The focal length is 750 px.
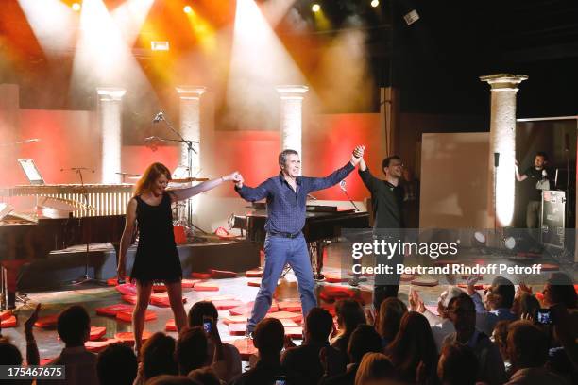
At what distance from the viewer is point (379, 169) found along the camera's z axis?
15.2m

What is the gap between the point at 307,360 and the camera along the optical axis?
415 cm

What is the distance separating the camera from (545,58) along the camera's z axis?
44.4 feet

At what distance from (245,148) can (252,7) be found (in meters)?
2.95

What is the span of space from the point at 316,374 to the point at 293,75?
12.4 m

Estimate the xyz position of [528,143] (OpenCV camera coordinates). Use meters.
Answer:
(4.70, -0.95, 14.63)

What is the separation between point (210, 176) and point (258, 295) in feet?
30.1

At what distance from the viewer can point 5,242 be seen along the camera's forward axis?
7.77 metres

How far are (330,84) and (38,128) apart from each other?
20.1 feet

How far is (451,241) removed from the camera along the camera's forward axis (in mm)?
13945

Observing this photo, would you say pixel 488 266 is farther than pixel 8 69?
No

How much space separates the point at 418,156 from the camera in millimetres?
15641

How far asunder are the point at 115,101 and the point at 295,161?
29.2 ft

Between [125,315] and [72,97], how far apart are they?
28.2 feet

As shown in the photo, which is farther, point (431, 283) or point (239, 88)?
point (239, 88)

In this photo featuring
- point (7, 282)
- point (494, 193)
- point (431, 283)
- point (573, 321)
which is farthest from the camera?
point (494, 193)

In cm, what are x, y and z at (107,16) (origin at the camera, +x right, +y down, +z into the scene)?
(-374, -362, 1532)

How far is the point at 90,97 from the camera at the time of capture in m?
15.6

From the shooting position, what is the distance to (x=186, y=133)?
14.8 metres

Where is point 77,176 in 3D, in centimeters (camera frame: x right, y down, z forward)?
(-443, -33, 1562)

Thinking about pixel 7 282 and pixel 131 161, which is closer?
pixel 7 282

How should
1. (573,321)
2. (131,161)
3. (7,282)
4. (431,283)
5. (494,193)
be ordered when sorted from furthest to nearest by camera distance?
(131,161) → (494,193) → (431,283) → (7,282) → (573,321)

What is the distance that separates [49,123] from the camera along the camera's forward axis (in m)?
15.2
